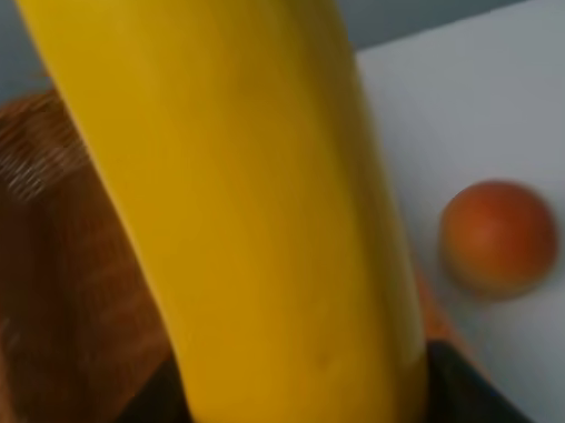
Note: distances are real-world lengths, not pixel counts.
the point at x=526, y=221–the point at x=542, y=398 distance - 9.3 cm.
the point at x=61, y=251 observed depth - 38.4 cm.
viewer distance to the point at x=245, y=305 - 8.1 cm.
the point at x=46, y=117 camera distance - 39.0 cm.
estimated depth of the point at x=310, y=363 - 8.4 cm.
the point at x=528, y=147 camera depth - 45.7 cm.
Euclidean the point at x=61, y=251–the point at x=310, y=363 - 32.7 cm.
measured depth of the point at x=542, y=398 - 35.6 cm.
